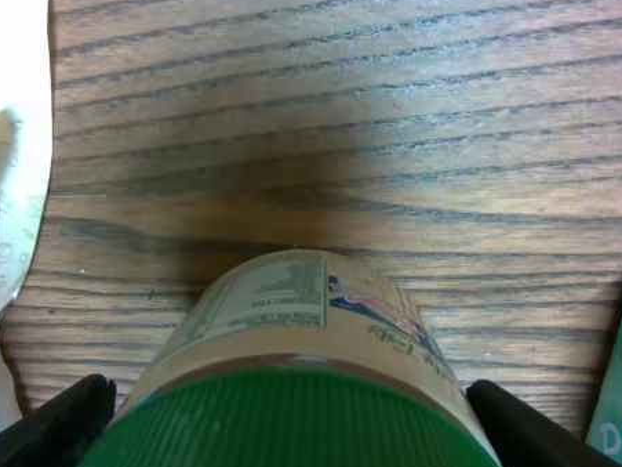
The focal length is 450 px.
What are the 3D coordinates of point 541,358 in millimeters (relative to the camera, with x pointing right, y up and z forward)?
(63, -34, 123)

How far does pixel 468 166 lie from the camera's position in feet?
0.367

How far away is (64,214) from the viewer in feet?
0.381

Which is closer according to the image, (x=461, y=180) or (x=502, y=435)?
(x=502, y=435)

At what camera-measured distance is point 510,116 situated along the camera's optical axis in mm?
109

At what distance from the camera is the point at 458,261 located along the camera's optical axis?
11.7cm

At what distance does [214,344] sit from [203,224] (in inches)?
2.05

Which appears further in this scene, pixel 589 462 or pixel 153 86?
pixel 153 86

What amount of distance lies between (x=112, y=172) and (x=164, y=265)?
0.091 ft

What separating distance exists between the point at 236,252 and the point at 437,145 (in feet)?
0.189

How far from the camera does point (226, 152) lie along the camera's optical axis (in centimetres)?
11.2

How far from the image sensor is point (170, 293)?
4.74 inches

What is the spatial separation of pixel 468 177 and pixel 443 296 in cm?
3.2

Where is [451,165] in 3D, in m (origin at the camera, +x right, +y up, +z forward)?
(0.035, 0.017, 0.112)

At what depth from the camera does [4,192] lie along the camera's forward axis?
0.108 metres

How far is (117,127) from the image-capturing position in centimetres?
11.1

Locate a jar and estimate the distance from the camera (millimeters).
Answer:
(291, 303), 81 millimeters

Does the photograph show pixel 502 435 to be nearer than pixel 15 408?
Yes
